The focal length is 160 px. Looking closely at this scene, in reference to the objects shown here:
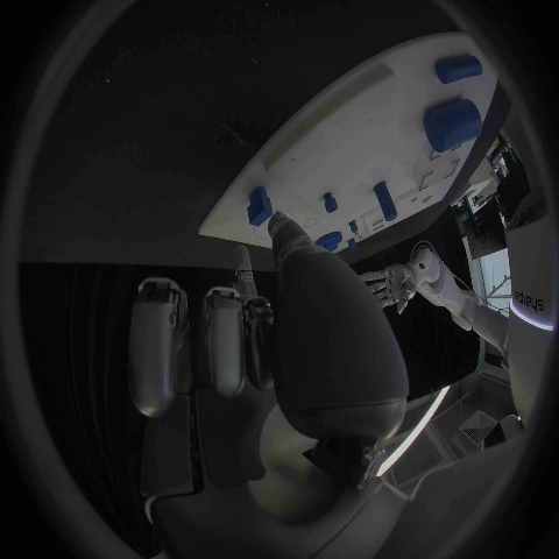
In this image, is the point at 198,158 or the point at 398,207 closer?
the point at 198,158

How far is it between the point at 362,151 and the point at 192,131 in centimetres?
13.6

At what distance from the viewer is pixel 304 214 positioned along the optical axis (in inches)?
8.35

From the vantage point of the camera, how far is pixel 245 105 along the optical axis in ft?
0.251

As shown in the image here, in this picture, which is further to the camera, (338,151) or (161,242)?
(161,242)

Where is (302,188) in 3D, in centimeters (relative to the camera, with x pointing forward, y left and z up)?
(13.6, -2.4, 6.8)

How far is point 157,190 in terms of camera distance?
108 millimetres

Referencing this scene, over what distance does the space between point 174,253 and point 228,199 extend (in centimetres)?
13.4

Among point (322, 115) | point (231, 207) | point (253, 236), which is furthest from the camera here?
point (253, 236)

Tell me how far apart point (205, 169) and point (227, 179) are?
2.3 cm

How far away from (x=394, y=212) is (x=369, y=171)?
4.9cm

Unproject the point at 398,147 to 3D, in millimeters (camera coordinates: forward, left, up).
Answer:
(103, -119, 102)

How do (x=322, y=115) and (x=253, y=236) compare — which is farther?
(x=253, y=236)

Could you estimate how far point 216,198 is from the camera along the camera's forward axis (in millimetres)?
145

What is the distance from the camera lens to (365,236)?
392 millimetres

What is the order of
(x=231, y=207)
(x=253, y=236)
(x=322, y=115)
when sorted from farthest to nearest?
(x=253, y=236) > (x=231, y=207) > (x=322, y=115)

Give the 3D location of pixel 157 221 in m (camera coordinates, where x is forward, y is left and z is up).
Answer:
(0.141, 0.133, 0.051)

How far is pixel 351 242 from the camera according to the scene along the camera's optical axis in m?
0.370

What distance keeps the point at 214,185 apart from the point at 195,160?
0.032 metres

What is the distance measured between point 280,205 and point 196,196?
94 millimetres

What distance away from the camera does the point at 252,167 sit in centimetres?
11.7

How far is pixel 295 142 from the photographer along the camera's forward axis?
95 millimetres

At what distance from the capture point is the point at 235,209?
16.0 centimetres
